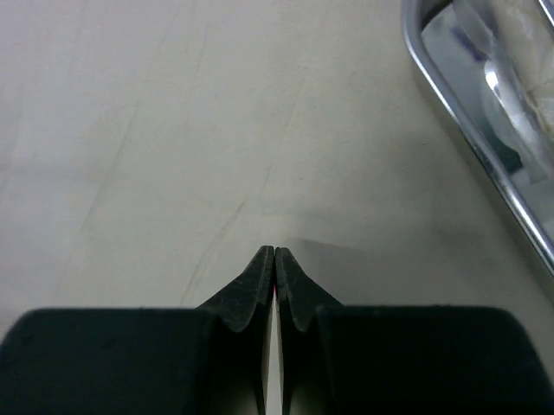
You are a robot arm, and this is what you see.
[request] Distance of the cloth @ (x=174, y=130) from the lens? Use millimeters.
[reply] Around 180mm
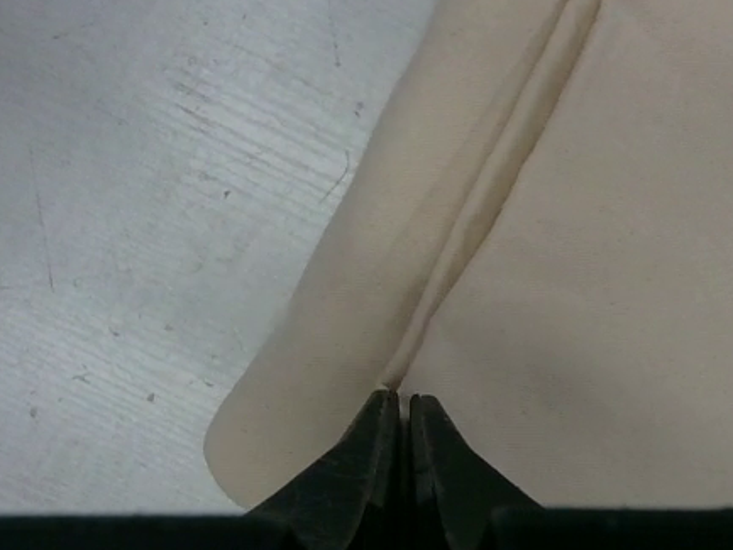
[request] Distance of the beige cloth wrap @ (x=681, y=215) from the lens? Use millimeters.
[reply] Around 228mm
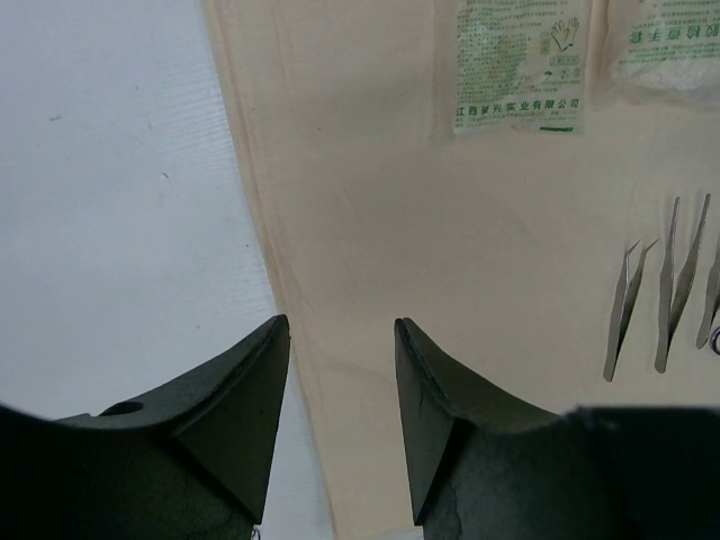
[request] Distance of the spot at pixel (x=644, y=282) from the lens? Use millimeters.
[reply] Around 315mm
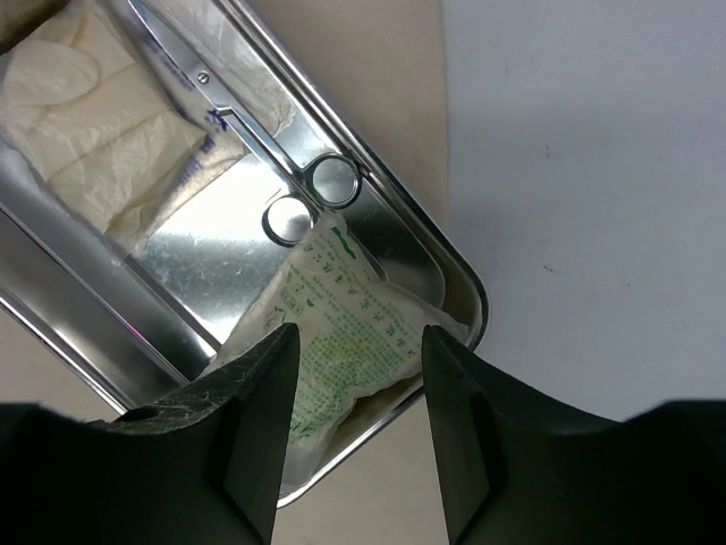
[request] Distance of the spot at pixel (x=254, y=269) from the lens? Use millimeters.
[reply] Around 228mm
